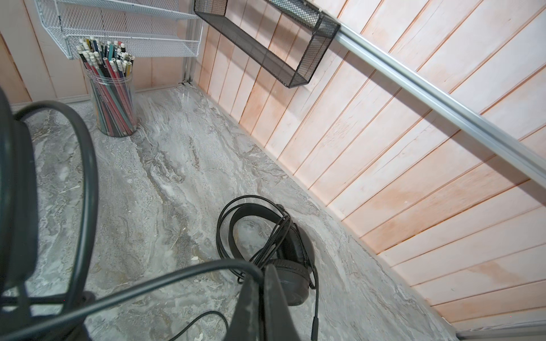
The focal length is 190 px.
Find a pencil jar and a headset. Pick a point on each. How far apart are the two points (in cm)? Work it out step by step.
Pencil jar: at (112, 90), depth ≈ 40.2 cm
Headset: at (289, 243), depth ≈ 38.2 cm
Offset in the image plane ≈ 47.0 cm
Depth offset = 40.2 - 38.2 = 2.0 cm
Distance = √(offset in the image plane² + depth offset²) = √(47.0² + 2.0²) = 47.0 cm
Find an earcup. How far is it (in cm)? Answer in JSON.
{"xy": [293, 272], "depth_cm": 33.3}
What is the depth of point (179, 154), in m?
0.517
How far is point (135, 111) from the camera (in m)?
0.479
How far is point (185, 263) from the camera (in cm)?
36.7
